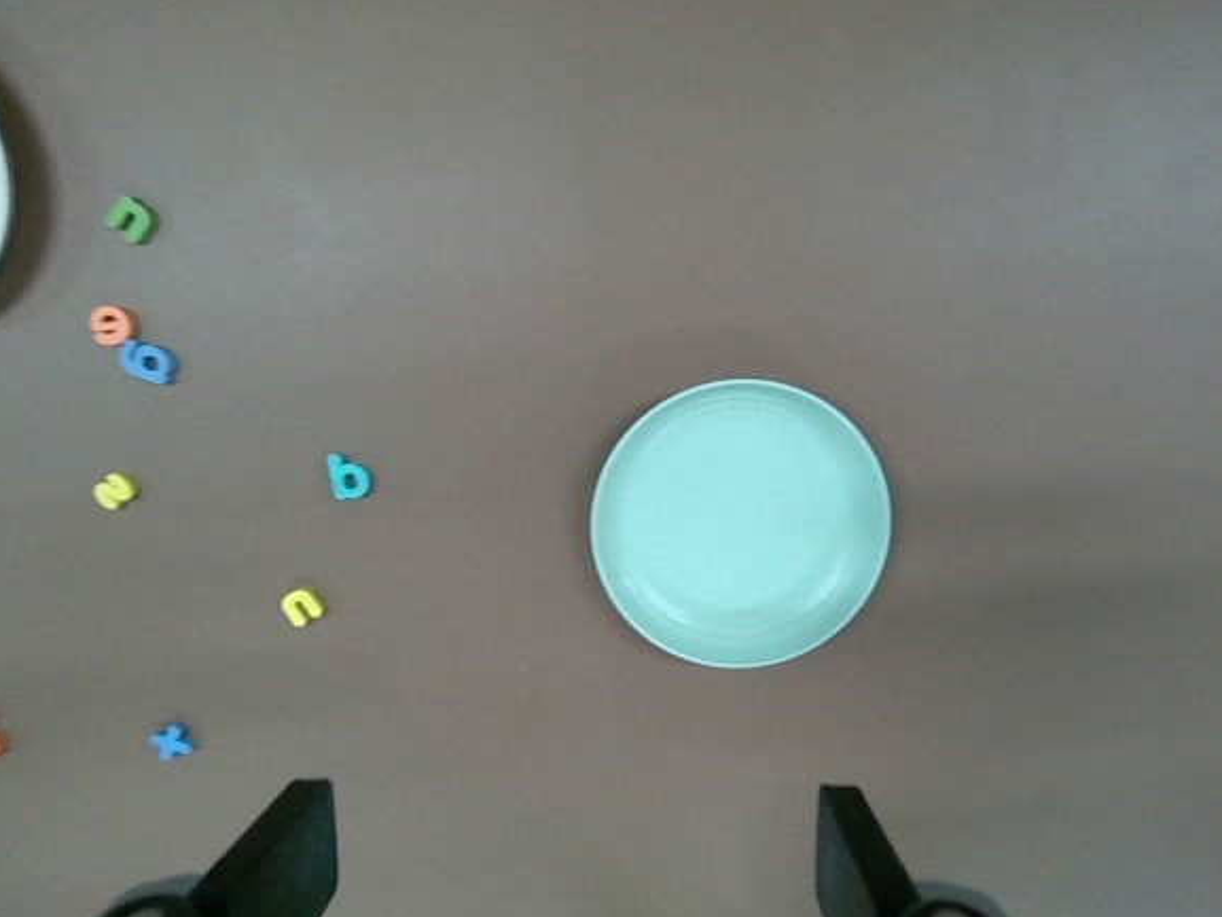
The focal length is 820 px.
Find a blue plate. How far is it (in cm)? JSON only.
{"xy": [744, 507], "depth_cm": 56.3}
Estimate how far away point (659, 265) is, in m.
0.535
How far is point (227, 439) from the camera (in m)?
0.566
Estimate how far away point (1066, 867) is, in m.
0.623
